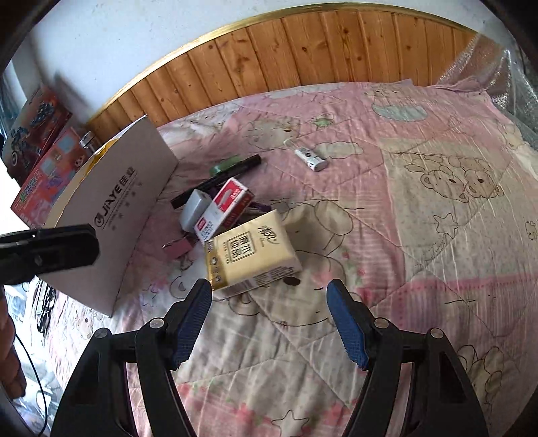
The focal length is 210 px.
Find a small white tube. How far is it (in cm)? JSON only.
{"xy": [308, 155], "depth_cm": 21.8}
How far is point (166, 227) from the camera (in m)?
0.233
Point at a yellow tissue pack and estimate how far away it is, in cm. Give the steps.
Position in the image: (252, 255)
Opposite edges: (208, 274), (289, 239)
Span in pixels = √((289 - 208)² + (274 - 239)²) = 88 px
Actual span ≈ 6.4 cm
Distance from the camera = focal length · actual span / span in pixels = 210 · 6.4 / 88 = 15.3 cm
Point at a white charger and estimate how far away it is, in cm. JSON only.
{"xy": [195, 208], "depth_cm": 19.4}
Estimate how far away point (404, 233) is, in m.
0.139
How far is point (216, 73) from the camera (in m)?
0.433
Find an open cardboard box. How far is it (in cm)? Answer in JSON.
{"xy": [124, 215], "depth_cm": 21.4}
